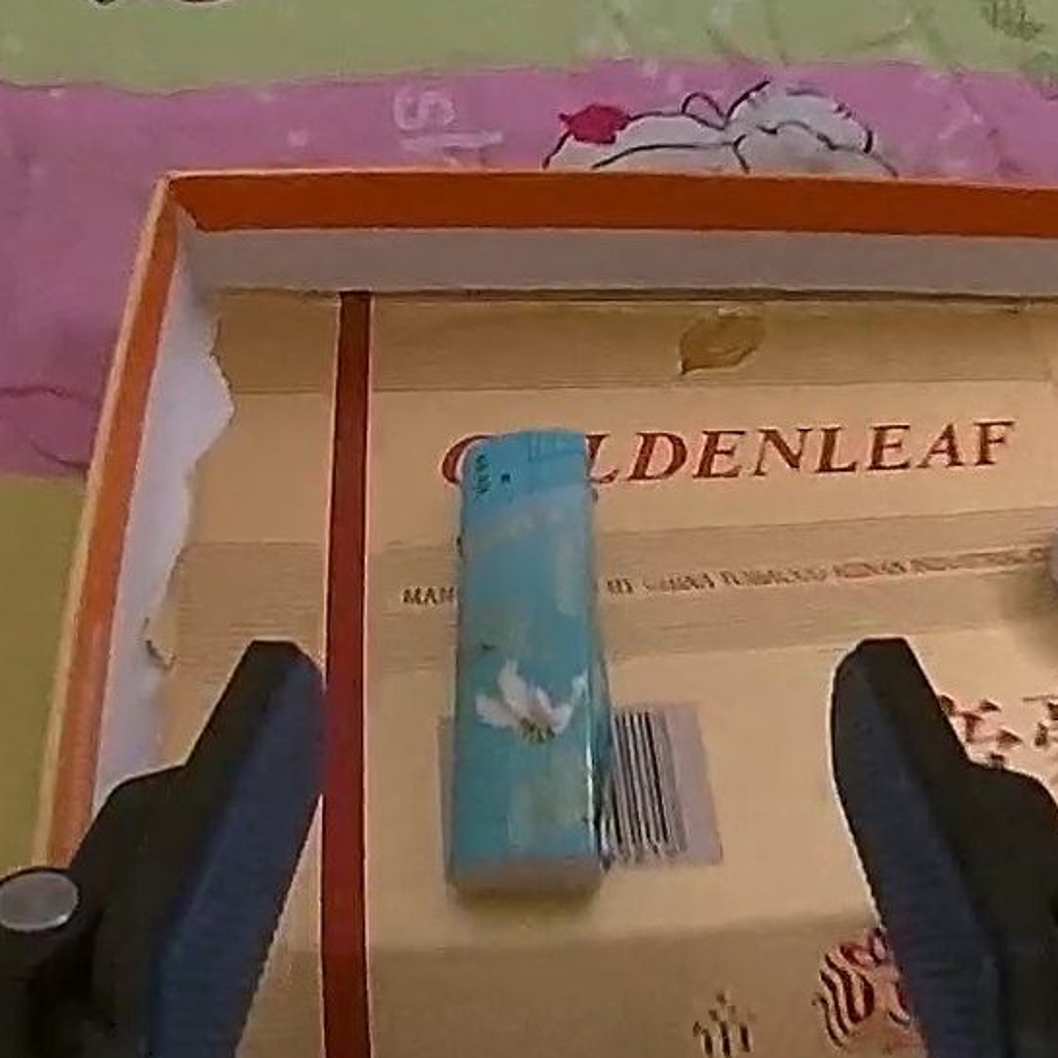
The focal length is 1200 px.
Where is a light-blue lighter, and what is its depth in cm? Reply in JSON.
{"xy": [529, 705], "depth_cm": 16.8}
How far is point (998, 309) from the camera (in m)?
0.261
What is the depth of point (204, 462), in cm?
21.3
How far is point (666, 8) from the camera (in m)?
0.340
